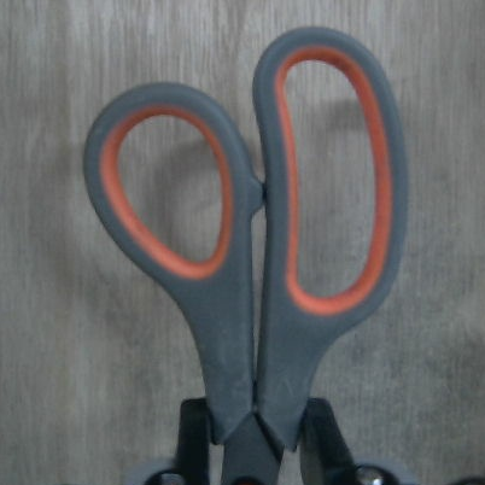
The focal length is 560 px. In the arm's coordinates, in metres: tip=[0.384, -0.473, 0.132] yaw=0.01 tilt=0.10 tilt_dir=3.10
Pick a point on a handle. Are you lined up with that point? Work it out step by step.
Handle: pixel (302, 322)
Going straight down, the gripper lands at: (254, 435)
Gap right in the image ≈ 0.012 m
Gap up in the image ≈ 0.039 m
Image right, in the arm's axes = (cos(yaw), sin(yaw)) = (cos(0.01), sin(0.01)) = (1.000, 0.010)
Image up, in the arm's axes = (-sin(yaw), cos(yaw)) = (-0.010, 1.000)
Move = gap right × image right + gap up × image up = 0.012 × (1.000, 0.010) + 0.039 × (-0.010, 1.000) = (0.012, 0.039) m
Goal = tip + move = (0.384, -0.473) + (0.012, 0.039) = (0.396, -0.434) m
Distance to move = √(0.012² + 0.039²) = 0.041 m
Lined up (within 0.02 m)? 0.041 ≥ 0.02, so no
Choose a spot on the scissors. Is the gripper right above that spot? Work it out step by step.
Scissors: pixel (256, 399)
Going straight down, the gripper lands at: (254, 435)
Gap right in the image ≈ 0.001 m
Gap up in the image ≈ 0.019 m
Image right, in the arm's axes = (cos(yaw), sin(yaw)) = (cos(0.01), sin(0.01)) = (1.000, 0.010)
Image up, in the arm's axes = (-sin(yaw), cos(yaw)) = (-0.010, 1.000)
Move = gap right × image right + gap up × image up = 0.001 × (1.000, 0.010) + 0.019 × (-0.010, 1.000) = (0.001, 0.019) m
Goal = tip + move = (0.384, -0.473) + (0.001, 0.019) = (0.385, -0.454) m
Distance to move = √(0.001² + 0.019²) = 0.019 m
Lined up (within 0.02 m)? 0.019 < 0.02, so yes
